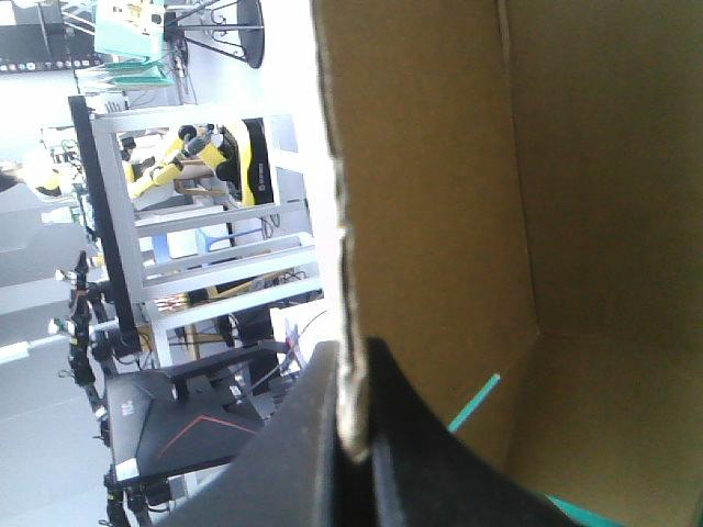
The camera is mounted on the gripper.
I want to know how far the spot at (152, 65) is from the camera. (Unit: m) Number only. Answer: 3.35
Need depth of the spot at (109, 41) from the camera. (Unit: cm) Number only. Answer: 305
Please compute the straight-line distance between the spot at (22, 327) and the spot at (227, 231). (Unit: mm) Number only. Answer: 2731
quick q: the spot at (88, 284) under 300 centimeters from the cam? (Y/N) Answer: Y.
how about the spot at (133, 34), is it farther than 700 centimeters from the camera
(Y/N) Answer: N.
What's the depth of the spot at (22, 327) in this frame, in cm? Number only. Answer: 504
